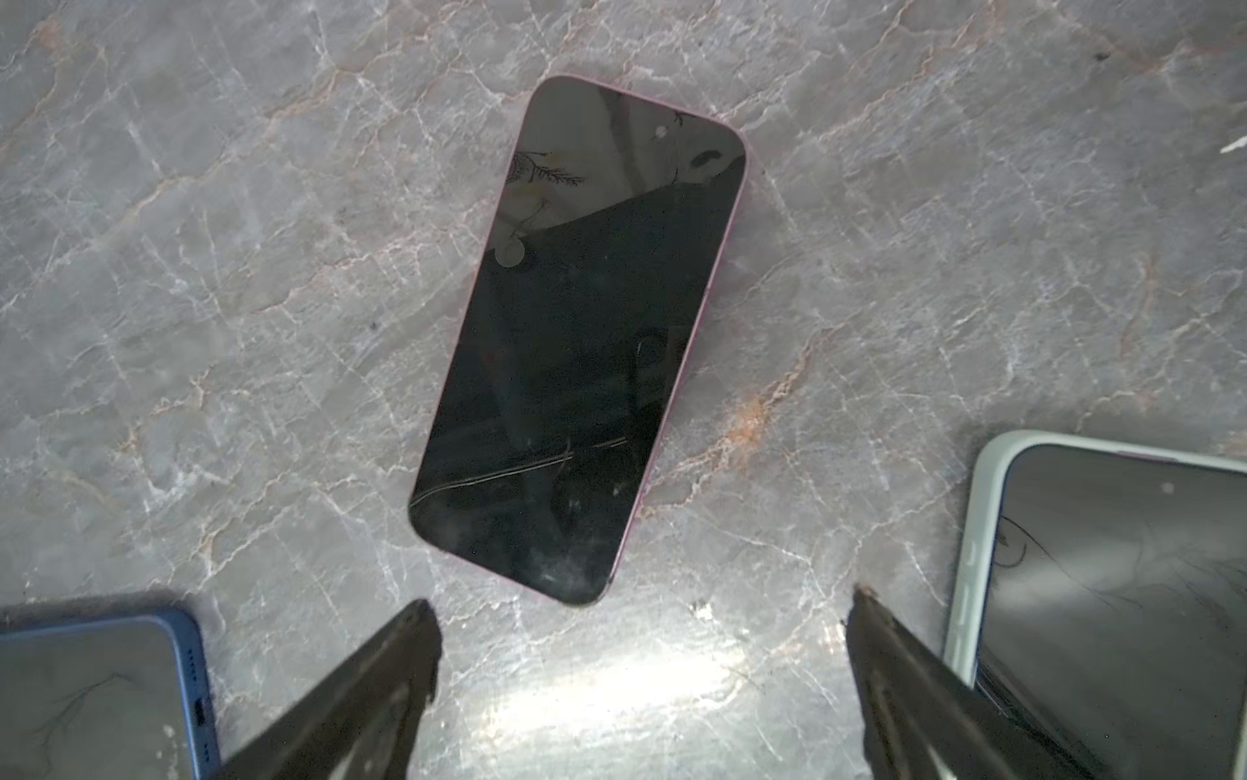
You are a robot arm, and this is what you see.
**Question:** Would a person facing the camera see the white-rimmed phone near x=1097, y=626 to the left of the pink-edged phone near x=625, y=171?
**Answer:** yes

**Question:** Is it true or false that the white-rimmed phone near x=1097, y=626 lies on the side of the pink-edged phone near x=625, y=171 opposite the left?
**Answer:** true

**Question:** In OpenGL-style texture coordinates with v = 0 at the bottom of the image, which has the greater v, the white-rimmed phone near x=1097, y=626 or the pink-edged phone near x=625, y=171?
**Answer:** the pink-edged phone

